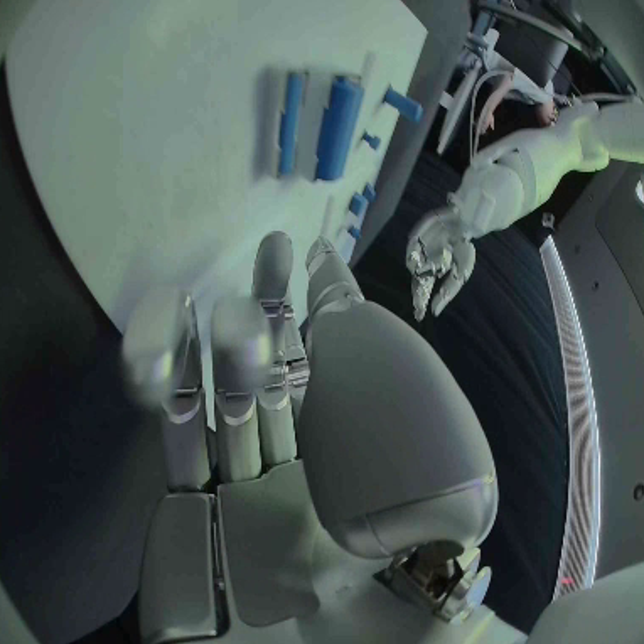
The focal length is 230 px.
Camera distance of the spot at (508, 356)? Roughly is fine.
1055 mm
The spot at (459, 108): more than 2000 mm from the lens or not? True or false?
False
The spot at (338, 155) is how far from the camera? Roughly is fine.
145 mm
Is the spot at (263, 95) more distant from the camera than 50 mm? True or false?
True
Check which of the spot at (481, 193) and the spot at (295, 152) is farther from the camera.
The spot at (481, 193)
